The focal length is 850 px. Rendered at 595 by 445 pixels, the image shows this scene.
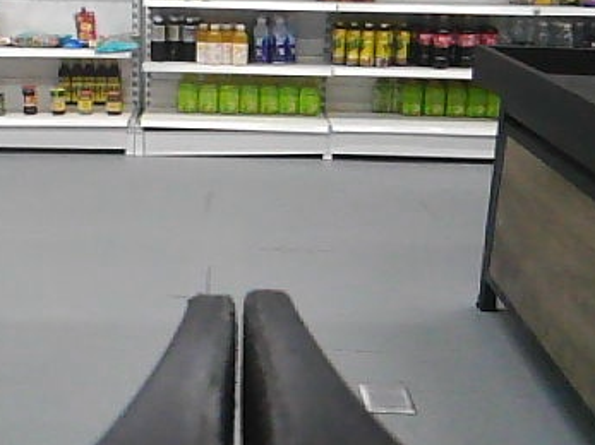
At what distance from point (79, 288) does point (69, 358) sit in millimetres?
416

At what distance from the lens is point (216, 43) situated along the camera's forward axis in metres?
3.78

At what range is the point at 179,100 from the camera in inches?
155.39

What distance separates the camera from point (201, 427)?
0.276ft

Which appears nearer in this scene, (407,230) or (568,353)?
(568,353)

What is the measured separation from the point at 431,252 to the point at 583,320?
107.3cm

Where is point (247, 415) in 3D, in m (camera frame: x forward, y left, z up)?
(0.110, 0.006, -0.024)

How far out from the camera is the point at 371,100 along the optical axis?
4.10m

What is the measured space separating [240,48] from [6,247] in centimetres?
153.5

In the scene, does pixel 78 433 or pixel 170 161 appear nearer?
pixel 78 433

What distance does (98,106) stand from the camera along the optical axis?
3.90 metres

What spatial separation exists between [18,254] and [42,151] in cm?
124.6

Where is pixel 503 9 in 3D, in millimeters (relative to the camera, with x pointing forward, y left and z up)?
(3884, -932, 974)

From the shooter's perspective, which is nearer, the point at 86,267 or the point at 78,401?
the point at 78,401

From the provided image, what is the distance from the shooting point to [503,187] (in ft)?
7.45

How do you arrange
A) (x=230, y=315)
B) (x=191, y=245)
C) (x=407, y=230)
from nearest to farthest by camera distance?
(x=230, y=315)
(x=191, y=245)
(x=407, y=230)

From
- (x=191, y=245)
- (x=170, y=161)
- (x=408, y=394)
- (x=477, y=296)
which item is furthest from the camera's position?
(x=170, y=161)

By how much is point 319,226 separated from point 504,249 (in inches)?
35.50

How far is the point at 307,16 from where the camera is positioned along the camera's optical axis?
13.135 ft

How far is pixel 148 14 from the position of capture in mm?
3846

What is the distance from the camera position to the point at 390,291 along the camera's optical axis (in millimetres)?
2553

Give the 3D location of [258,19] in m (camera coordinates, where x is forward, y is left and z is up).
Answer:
(3.894, 0.183, 0.948)

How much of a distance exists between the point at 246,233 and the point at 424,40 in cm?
149.1
